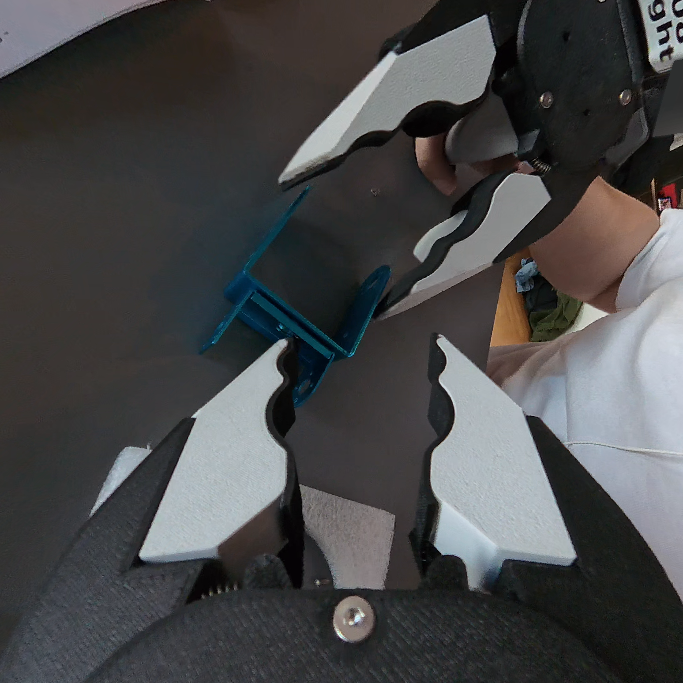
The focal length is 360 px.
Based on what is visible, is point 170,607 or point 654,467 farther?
point 654,467

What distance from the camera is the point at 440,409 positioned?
0.327ft

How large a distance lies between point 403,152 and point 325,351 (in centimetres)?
17.5

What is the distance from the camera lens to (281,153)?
191 millimetres

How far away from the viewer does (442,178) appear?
221mm

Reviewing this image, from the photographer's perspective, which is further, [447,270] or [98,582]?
[447,270]

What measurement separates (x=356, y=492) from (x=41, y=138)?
181 mm

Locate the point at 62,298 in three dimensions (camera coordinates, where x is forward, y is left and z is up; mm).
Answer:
(124, 90, 13)

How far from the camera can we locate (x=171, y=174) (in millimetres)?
155

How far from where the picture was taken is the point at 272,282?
0.558 ft

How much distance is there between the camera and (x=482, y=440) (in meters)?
0.080

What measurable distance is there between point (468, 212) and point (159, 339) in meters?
0.150

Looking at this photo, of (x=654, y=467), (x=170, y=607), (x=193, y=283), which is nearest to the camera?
(x=170, y=607)

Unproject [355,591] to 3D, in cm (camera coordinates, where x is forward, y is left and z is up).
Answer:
(5.0, -0.2, -3.8)

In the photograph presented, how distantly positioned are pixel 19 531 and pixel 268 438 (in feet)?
0.267

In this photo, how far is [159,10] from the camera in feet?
0.559

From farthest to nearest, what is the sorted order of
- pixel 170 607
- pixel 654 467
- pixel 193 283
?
pixel 654 467 → pixel 193 283 → pixel 170 607

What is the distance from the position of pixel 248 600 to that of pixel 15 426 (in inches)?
3.97

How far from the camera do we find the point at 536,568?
5.5cm

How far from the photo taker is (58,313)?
0.122m

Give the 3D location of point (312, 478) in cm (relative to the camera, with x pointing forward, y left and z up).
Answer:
(15.6, 1.2, -6.3)

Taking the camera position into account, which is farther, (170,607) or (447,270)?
(447,270)

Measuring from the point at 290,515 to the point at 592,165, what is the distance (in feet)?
0.670
